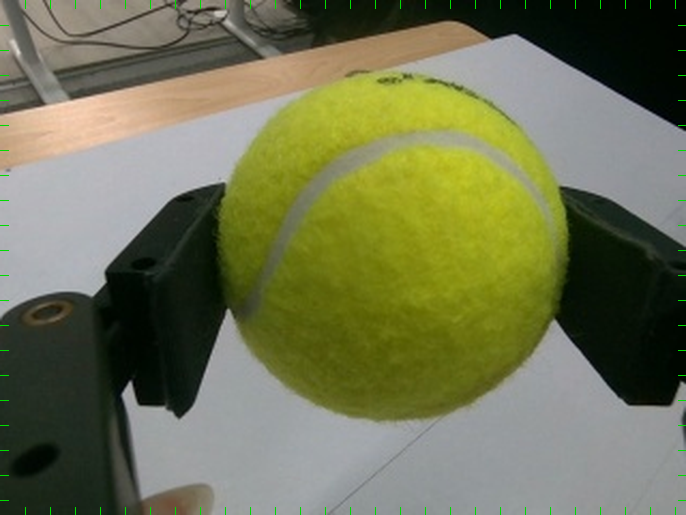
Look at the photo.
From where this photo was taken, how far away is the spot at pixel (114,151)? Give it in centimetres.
35.0

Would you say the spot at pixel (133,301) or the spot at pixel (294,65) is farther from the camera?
spot at pixel (294,65)

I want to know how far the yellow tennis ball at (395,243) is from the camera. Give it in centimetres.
6.0

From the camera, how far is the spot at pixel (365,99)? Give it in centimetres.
6.7

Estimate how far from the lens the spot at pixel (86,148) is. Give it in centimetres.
38.1

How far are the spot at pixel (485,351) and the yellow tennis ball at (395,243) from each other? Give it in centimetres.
2.1

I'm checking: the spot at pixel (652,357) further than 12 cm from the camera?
No.

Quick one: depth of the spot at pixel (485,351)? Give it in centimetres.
6.6

